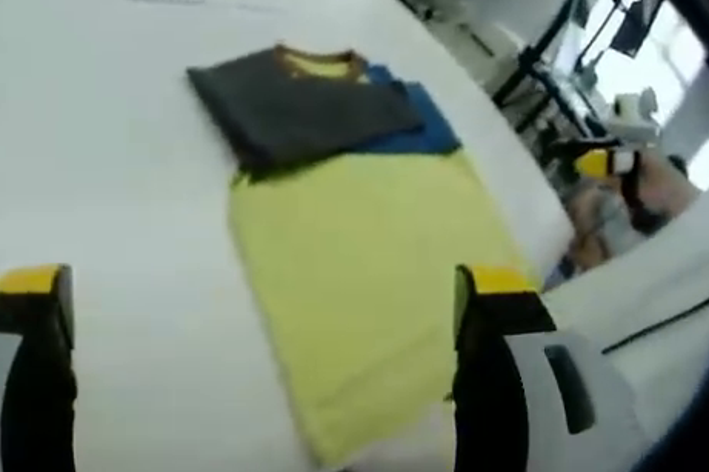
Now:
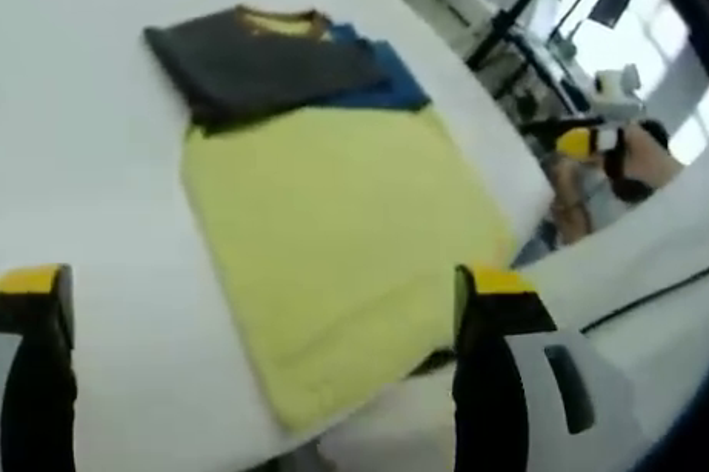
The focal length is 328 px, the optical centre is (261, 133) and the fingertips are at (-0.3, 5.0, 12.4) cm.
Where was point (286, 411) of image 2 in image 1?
[320, 446]
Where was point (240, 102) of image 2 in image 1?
[282, 148]
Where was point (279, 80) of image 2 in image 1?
[318, 125]
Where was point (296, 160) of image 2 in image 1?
[336, 208]
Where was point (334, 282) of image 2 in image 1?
[371, 327]
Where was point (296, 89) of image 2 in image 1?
[335, 135]
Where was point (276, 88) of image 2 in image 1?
[316, 133]
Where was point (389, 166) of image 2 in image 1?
[423, 212]
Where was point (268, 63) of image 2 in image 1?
[308, 107]
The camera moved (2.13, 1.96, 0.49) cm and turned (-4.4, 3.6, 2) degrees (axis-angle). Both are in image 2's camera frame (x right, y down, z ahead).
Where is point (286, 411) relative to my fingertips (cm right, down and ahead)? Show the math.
Match in image 1: (320, 446)
Lens distortion: too large to triangulate
Depth by eye ≈ 15.3 cm
Right of the camera ≈ 1.6 cm
Down from the camera ≈ 17.9 cm
Offset = (right, down, depth) - fingertips = (1.6, 17.9, 15.3) - (-0.3, 5.0, 12.4) = (1.9, 12.9, 2.9) cm
Between the fingers? no
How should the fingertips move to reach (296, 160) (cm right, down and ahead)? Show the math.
Match in image 1: (336, 208)
Lens distortion: too large to triangulate
Depth by eye ≈ 28.9 cm
Right of the camera = (x - centre x) × depth / focal length = (296 - 261) × 28.9 / 328 = 3.1 cm
Down from the camera = (y - centre y) × depth / focal length = (160 - 133) × 28.9 / 328 = 2.4 cm
Offset = (right, down, depth) - fingertips = (3.1, 2.4, 28.9) - (-0.3, 5.0, 12.4) = (3.4, -2.6, 16.5) cm
Between the fingers? no
